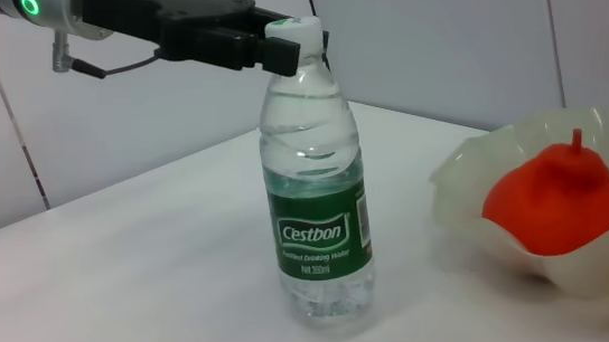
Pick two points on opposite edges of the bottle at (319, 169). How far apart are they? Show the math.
Physical size ≈ 5.9 cm
Edges: (264, 178), (361, 164)
Size in pixels = sqrt((361 - 264)^2 + (178 - 164)^2) = 98 px
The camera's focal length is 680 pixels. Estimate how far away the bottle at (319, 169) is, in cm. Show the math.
Depth = focal length * physical size / size in pixels = 680 * 5.9 / 98 = 40.9 cm
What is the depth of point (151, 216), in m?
0.692
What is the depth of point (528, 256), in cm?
37.0
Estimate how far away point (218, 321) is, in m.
0.470
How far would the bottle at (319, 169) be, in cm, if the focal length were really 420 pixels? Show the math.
Depth = focal length * physical size / size in pixels = 420 * 5.9 / 98 = 25.3 cm
